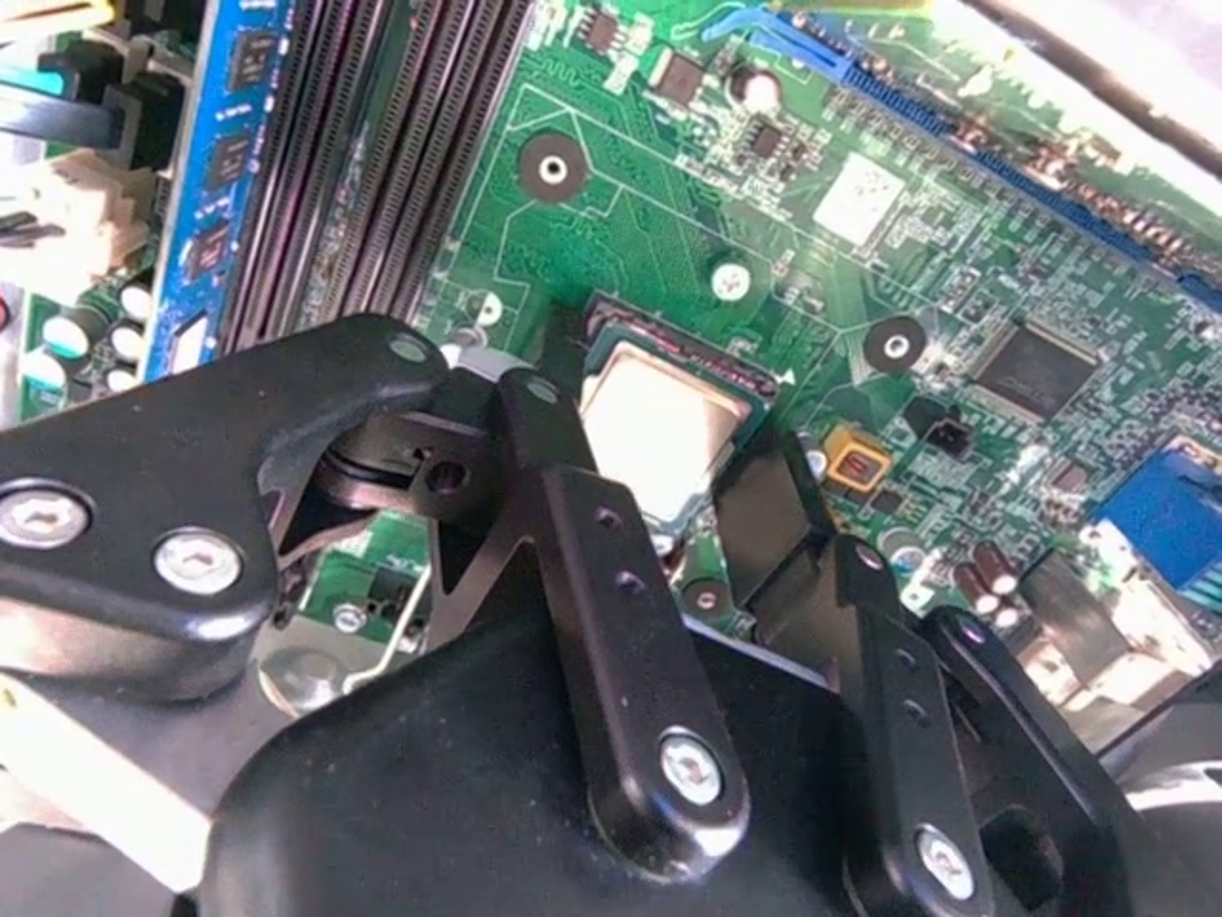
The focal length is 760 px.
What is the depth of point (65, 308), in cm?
14.1
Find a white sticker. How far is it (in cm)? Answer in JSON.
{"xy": [867, 190], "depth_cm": 13.5}
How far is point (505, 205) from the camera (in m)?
0.136
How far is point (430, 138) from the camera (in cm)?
12.6
